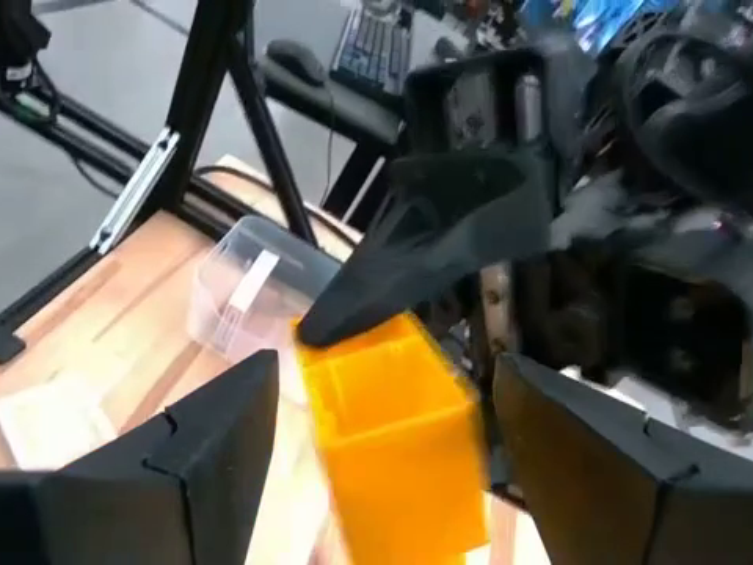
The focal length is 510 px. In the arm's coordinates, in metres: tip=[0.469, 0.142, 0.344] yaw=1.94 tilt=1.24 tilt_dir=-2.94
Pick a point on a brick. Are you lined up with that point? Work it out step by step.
Brick: at (399, 419)
Where the gripper would land if it went straight down: (381, 381)
Offset right in the picture ≈ 0.001 m
Offset up in the picture ≈ -0.011 m
Picture right, in the arm's axes = (cos(yaw), sin(yaw)) = (cos(1.94), sin(1.94)) = (-0.361, 0.933)
Picture up, in the arm's axes = (-sin(yaw), cos(yaw)) = (-0.933, -0.361)
Move = offset right × picture right + offset up × picture up = 0.001 × (-0.361, 0.933) + (-0.011) × (-0.933, -0.361) = (0.010, 0.005) m
Goal = tip + move = (0.469, 0.142) + (0.010, 0.005) = (0.479, 0.147) m
Length of the move = √(0.010² + 0.005²) = 0.011 m
Lined up (within 0.02 m)? 0.011 < 0.02, so yes
